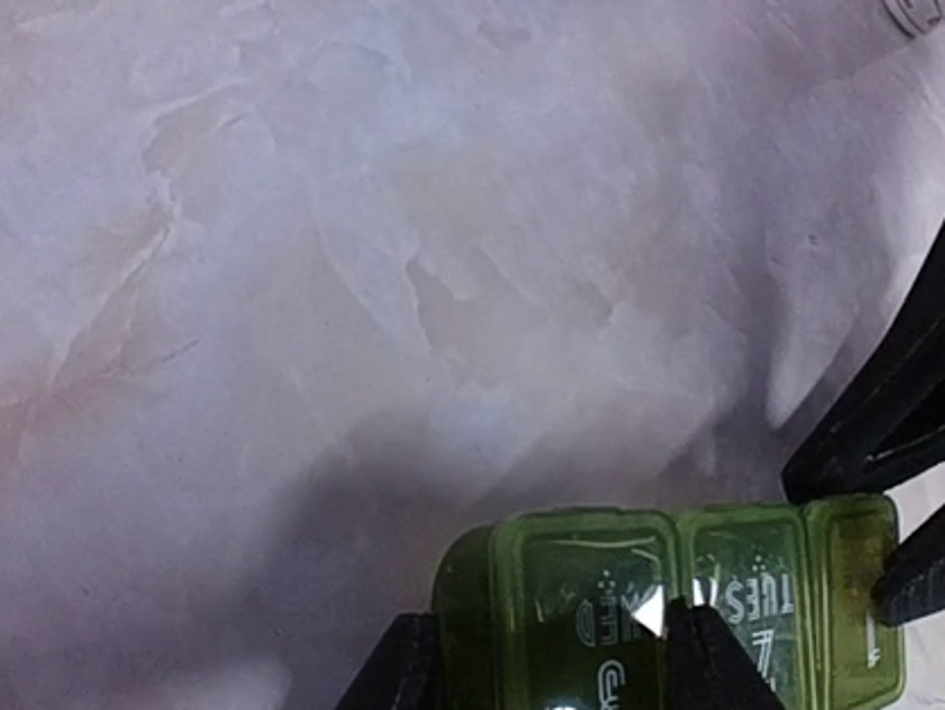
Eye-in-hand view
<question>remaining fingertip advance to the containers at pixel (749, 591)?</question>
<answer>That'd be 11 millimeters.</answer>
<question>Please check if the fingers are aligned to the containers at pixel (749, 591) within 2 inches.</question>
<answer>Yep</answer>
